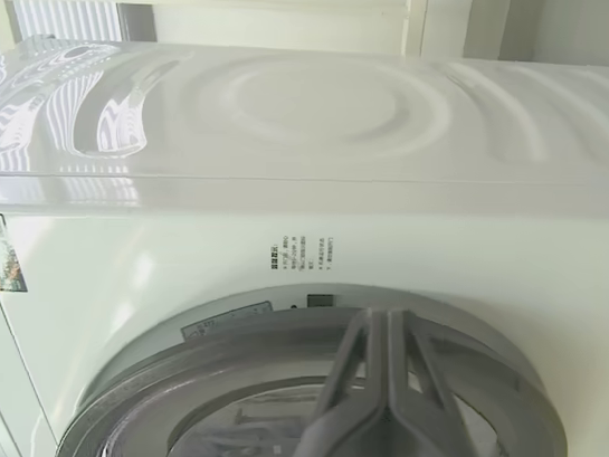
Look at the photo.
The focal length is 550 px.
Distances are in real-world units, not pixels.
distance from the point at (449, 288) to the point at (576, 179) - 15.5 centimeters.
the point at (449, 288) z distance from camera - 43.7 centimeters.
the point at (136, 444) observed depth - 48.4 centimeters.
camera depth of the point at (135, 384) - 43.3 centimeters.
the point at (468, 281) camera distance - 43.2 centimeters.
